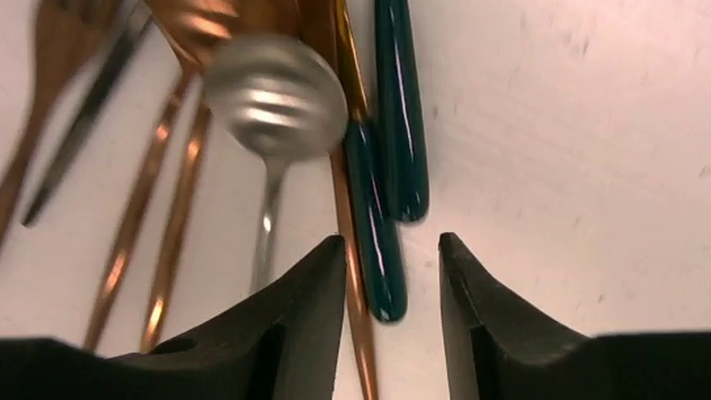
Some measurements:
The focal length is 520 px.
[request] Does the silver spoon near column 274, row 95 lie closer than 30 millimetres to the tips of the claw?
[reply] No
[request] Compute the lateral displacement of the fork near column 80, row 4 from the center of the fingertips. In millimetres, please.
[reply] Looks like 106 millimetres left.
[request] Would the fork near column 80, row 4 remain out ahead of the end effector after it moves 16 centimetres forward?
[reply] No
